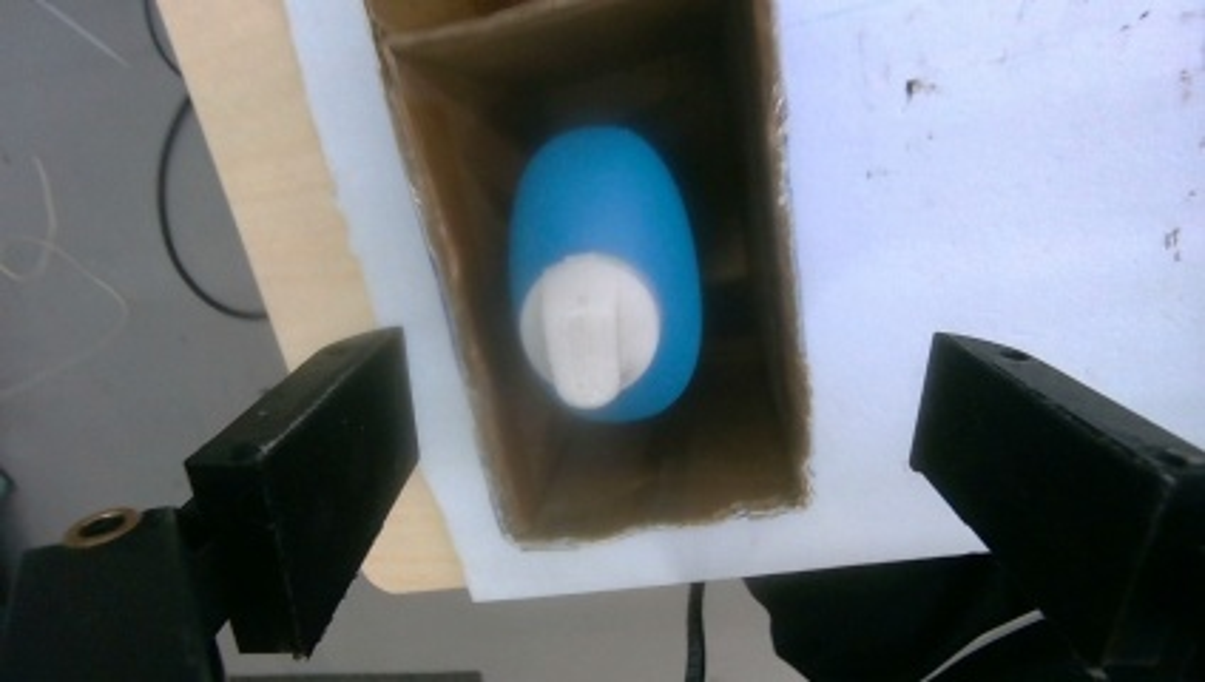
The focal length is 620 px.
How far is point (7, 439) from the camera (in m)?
1.316
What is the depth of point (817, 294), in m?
0.324
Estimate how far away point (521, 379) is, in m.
0.215
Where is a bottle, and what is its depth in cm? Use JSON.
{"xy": [606, 271], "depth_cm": 14.1}
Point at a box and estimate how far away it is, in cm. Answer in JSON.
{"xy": [640, 518], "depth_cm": 19.4}
